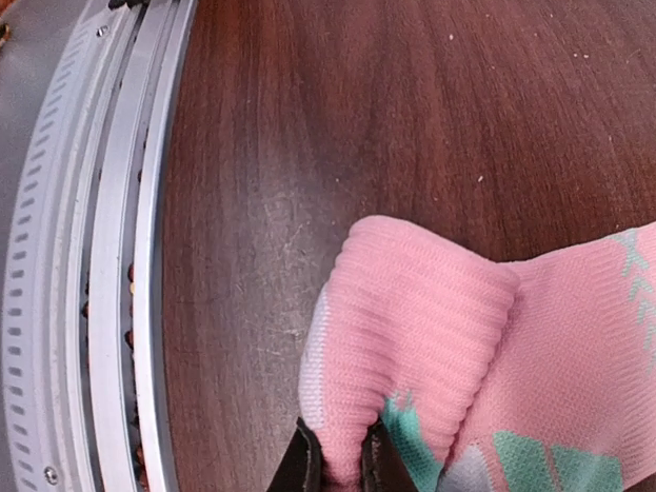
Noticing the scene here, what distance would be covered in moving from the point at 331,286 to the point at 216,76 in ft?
0.412

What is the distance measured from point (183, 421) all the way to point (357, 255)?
0.094 meters

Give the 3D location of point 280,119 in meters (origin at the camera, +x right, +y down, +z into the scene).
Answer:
(-0.019, -0.051, 0.138)

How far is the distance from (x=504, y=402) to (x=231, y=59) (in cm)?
18.1

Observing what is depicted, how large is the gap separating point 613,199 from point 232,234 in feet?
0.472

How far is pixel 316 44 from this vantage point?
0.477 feet

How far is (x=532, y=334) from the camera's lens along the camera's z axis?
9.1 cm

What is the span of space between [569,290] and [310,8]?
16.9cm

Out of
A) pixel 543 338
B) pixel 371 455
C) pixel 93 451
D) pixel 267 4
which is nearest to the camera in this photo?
pixel 371 455

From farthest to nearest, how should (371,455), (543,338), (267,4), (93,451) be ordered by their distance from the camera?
(267,4) > (93,451) > (543,338) > (371,455)

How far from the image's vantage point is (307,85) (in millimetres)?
140

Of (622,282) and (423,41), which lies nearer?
(622,282)

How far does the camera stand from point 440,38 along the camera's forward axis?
132 millimetres

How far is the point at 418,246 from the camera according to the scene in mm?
86

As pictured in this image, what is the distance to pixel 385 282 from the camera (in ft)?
0.281

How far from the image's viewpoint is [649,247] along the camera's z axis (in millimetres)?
87

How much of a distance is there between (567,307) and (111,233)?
0.182m

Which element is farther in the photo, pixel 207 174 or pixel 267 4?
pixel 267 4

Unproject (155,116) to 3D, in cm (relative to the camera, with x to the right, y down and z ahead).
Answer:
(-8.7, -6.4, 15.7)

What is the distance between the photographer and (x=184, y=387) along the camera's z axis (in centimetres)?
12.0

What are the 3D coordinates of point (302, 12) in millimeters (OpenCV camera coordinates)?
(-13, -118, 154)

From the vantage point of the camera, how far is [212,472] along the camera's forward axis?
110 mm

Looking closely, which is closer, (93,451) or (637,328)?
(637,328)
